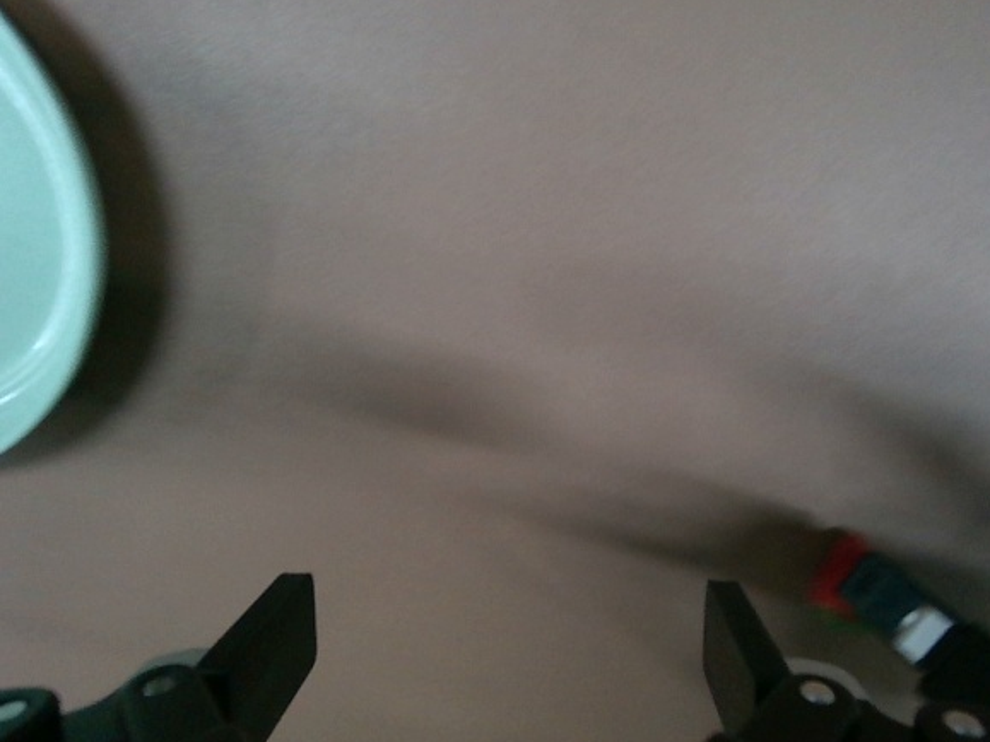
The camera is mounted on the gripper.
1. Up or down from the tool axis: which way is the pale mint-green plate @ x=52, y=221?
Up
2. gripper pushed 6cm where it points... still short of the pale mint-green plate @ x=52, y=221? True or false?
True
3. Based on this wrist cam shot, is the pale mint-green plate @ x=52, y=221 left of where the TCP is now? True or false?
True
